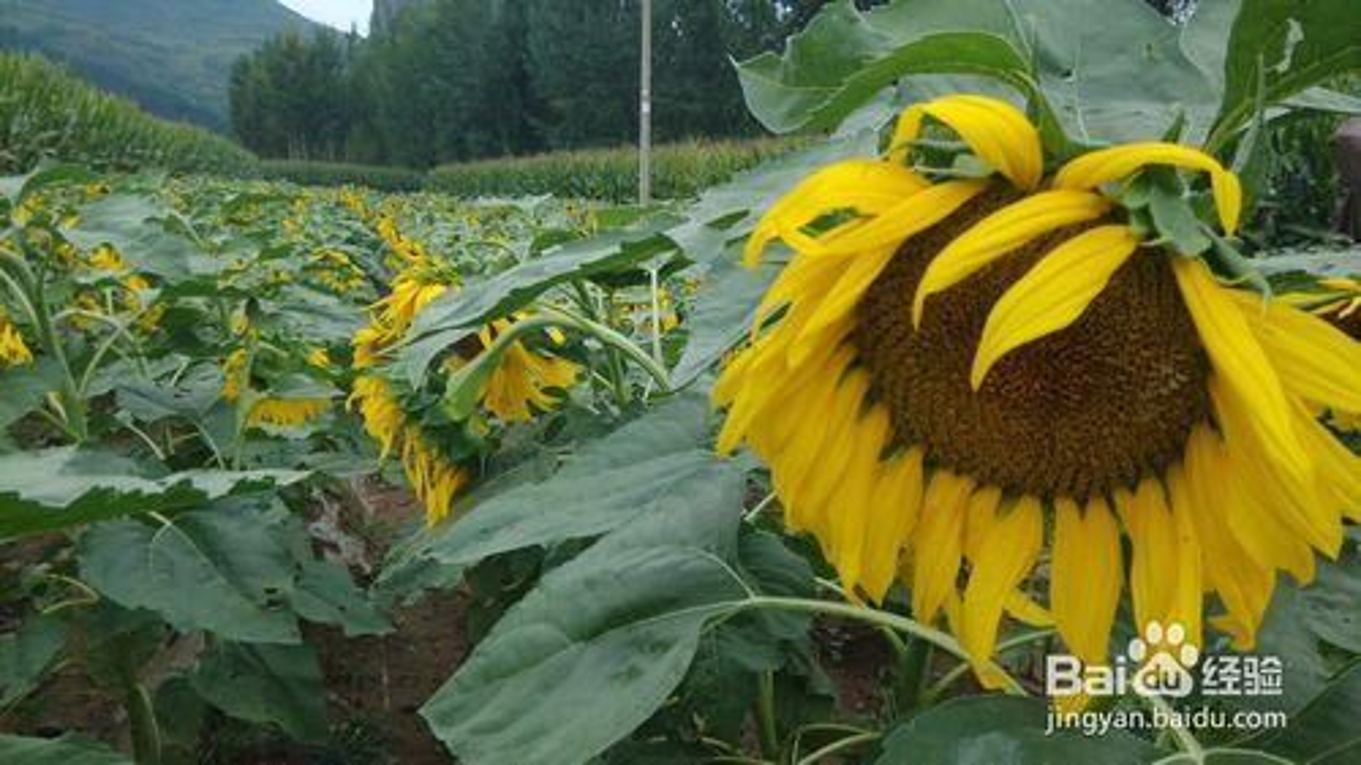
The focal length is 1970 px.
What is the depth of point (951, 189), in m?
0.790
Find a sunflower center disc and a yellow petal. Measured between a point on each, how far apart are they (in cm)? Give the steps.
Sunflower center disc: at (1038, 385), depth ~ 79.5 cm
Yellow petal: at (1242, 363), depth ~ 74.0 cm
Gap in the image plane ~ 6.7 cm
Depth gap = 79.5 - 74.0 = 5.5 cm
Distance = sqrt(gap in the image plane**2 + depth gap**2) = sqrt(6.7**2 + 5.5**2) = 8.7 cm
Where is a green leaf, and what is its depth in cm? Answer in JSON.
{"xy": [581, 491], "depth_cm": 98.0}
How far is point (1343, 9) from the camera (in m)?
0.776
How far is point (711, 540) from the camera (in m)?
0.959
